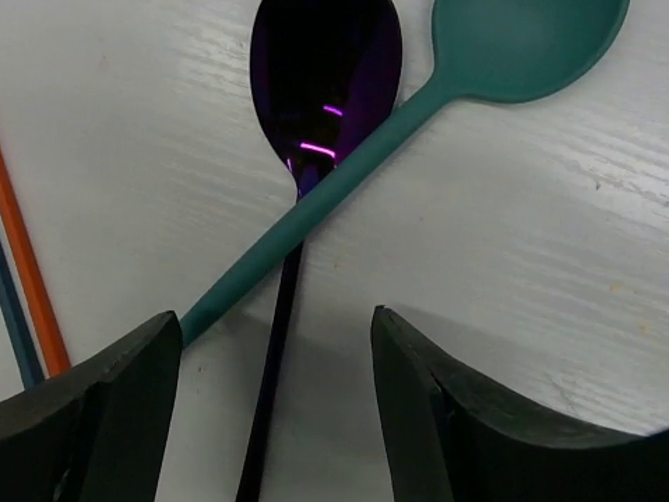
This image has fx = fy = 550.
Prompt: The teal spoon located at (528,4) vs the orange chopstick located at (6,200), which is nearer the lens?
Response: The teal spoon

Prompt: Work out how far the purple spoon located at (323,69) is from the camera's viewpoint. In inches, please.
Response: 5.6 in

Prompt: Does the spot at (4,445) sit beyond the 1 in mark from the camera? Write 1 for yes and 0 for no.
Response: 1

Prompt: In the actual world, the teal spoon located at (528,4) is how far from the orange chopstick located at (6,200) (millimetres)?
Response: 165 mm

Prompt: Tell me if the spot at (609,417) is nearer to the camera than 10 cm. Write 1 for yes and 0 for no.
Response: 0

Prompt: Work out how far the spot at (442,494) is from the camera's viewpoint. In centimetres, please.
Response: 8.3 cm

